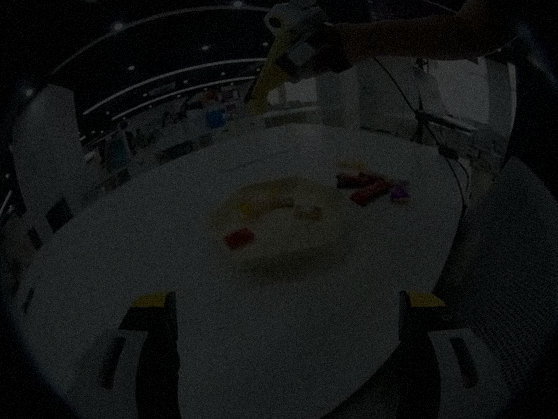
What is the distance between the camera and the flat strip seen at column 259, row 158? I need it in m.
0.629
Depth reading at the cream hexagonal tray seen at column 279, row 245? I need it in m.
0.252
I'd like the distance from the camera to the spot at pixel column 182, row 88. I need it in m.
4.910
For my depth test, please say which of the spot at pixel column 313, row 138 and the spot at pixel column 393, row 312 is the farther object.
spot at pixel column 313, row 138
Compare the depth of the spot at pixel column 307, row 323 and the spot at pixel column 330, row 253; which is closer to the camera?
spot at pixel column 307, row 323
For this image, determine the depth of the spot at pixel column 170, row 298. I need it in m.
0.085
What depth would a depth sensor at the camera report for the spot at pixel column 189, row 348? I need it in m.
0.139
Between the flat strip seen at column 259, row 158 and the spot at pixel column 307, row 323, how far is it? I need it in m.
0.559
